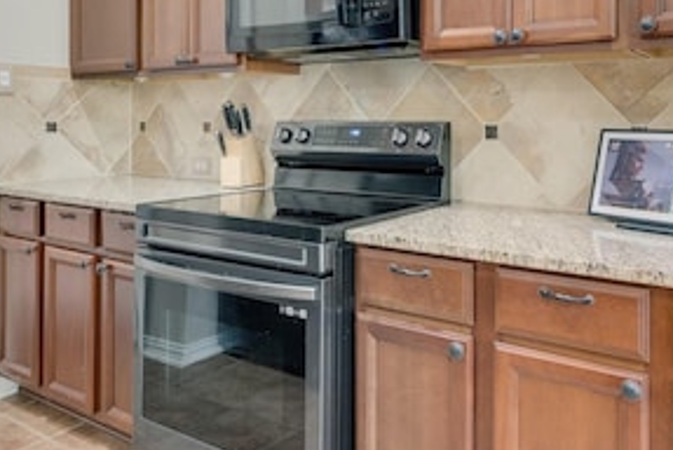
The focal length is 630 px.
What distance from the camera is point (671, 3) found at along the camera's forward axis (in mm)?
1325

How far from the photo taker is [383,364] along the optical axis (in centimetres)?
165

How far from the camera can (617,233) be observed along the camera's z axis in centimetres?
152

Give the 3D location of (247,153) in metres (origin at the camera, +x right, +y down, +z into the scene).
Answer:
(-0.35, -0.31, 2.64)

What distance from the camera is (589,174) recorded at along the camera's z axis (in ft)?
5.91

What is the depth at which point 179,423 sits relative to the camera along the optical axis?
206cm

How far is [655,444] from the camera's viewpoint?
124 cm

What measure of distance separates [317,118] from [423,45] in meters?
0.77

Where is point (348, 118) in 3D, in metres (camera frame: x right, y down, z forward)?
(0.06, -0.41, 2.39)

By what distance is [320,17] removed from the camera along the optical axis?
194 centimetres

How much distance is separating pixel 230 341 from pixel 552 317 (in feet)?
3.03

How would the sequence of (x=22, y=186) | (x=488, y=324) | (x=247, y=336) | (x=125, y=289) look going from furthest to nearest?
(x=22, y=186) → (x=125, y=289) → (x=247, y=336) → (x=488, y=324)

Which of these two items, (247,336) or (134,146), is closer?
(247,336)

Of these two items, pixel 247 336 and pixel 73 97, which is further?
pixel 73 97

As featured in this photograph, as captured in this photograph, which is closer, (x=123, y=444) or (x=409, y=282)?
(x=409, y=282)

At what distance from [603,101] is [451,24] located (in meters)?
0.51

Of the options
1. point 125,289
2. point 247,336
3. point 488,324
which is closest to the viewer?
point 488,324

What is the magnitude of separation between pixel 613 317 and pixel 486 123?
0.91 meters

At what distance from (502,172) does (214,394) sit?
42.1 inches

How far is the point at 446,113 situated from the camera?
2091 mm

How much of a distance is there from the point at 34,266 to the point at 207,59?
3.46 feet

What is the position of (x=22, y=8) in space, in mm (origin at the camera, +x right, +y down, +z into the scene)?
(-1354, -971, 2870)

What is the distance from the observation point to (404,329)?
1.59 metres
